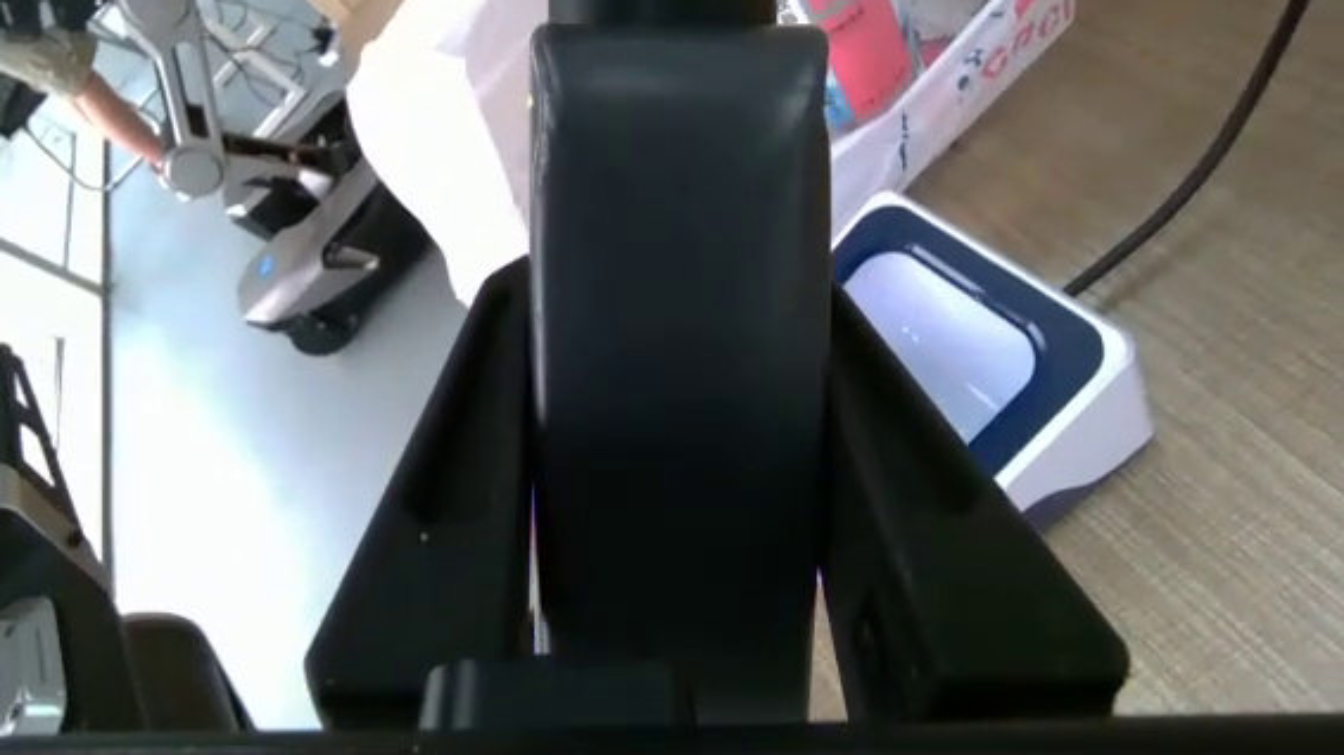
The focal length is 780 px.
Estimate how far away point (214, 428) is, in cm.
181.7
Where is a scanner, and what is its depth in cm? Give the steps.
Location: (996, 364)
Edges: (866, 204), (1118, 469)
Size in the image = √((1118 − 866)² + (469 − 204)²) = 366 px
True size ≈ 11.2 cm
Depth = focal length × true size / size in the image = 780 × 11.2 / 366 = 23.9 cm
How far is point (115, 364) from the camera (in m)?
2.298
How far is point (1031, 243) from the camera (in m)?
0.297
